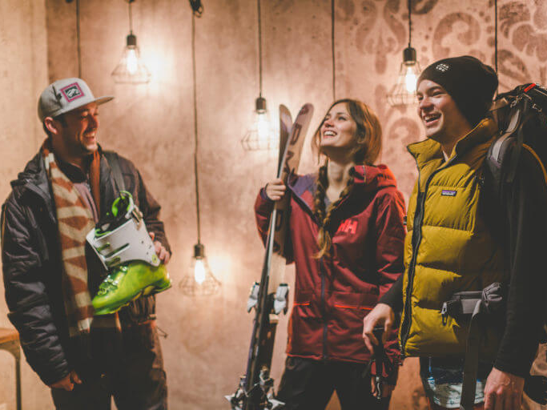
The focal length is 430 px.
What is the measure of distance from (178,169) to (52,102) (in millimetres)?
1086

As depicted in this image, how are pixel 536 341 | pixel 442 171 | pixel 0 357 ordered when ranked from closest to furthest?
1. pixel 536 341
2. pixel 442 171
3. pixel 0 357

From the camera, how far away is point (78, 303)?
1.70 meters

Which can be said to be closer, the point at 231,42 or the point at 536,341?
the point at 536,341

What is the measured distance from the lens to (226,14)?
8.81 feet

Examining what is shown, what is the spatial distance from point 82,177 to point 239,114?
1165 millimetres

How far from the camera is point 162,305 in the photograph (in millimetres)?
2847

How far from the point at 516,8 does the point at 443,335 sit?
73.7 inches

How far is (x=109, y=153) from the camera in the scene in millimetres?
1941

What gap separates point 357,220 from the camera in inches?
68.0

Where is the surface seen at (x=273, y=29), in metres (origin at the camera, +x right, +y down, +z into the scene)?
(0.00, -1.08, 2.62)

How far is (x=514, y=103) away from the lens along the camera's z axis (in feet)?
3.76

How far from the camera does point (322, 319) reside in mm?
1734

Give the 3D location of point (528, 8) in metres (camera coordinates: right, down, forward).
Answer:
(1.29, -1.00, 2.17)

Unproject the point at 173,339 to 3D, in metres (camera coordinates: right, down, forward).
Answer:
(-0.67, 0.90, 2.83)

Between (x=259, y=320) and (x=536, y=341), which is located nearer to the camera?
(x=536, y=341)

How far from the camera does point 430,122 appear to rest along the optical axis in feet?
4.27

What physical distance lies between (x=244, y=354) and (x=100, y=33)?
234cm

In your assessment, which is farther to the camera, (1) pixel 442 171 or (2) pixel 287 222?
(2) pixel 287 222

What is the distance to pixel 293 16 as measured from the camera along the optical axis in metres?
2.58

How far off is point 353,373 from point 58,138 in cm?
157

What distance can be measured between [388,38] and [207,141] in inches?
49.5

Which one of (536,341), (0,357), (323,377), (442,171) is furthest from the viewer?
(0,357)
